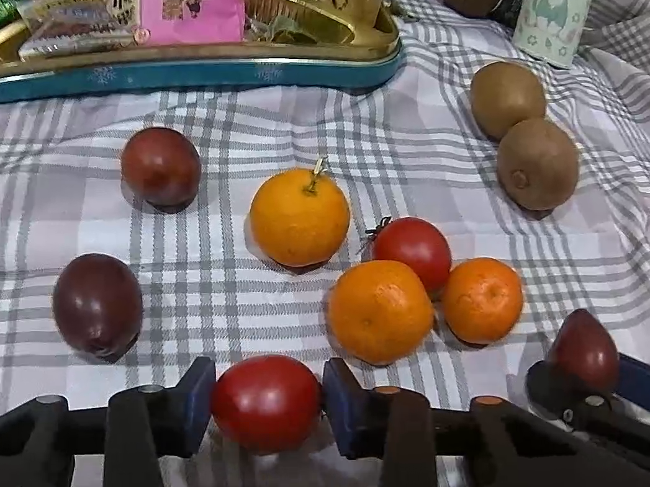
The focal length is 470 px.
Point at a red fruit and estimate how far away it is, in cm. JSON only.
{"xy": [267, 400], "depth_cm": 13.1}
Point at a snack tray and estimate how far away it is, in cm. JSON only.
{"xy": [349, 56], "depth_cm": 25.5}
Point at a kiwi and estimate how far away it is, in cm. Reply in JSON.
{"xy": [536, 157], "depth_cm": 22.0}
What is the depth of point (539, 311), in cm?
21.1
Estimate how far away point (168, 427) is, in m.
0.097
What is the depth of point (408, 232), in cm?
19.3
